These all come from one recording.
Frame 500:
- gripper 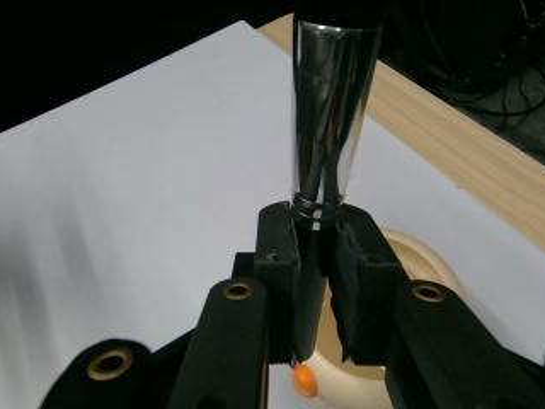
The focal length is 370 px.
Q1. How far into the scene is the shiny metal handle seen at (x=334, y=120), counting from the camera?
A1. 0.08 meters

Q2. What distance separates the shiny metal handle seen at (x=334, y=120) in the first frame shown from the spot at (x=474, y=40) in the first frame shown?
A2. 1.47 meters

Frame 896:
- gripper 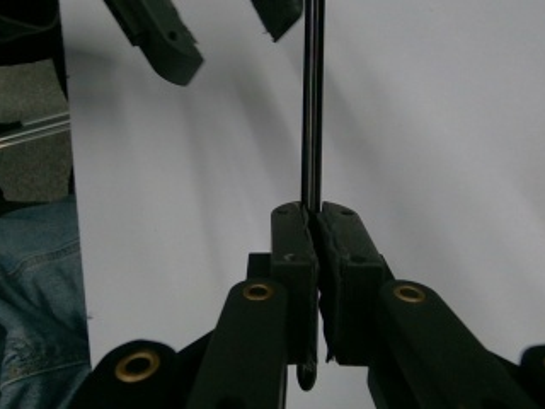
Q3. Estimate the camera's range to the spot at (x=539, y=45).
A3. 0.27 meters

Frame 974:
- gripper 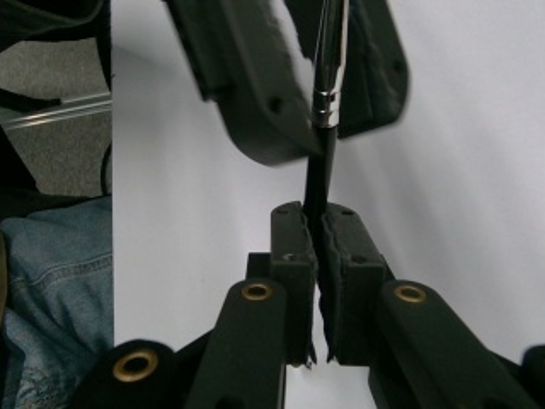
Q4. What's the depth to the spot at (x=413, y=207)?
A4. 0.19 meters

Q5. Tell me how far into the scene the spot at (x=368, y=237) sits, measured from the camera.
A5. 0.09 meters

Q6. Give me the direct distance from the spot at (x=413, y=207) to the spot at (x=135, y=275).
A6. 0.15 meters

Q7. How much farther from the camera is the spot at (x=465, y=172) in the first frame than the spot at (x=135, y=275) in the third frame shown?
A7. 0.18 meters

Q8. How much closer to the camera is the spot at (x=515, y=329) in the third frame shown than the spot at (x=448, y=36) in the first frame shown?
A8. 1.11 meters

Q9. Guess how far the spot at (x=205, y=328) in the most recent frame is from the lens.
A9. 0.17 meters

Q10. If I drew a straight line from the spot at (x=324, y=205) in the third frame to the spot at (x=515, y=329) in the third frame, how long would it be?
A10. 0.12 meters

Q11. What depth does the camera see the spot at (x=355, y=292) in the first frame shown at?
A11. 0.08 meters

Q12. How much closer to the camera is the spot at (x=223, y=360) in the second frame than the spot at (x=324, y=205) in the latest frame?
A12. 0.05 meters

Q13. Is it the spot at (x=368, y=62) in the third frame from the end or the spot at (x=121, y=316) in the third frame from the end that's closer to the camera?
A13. the spot at (x=368, y=62) in the third frame from the end

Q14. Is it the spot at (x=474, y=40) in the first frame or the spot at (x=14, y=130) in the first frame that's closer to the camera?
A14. the spot at (x=14, y=130) in the first frame

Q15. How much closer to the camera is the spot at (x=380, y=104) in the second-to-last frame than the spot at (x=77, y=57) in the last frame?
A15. 0.97 meters

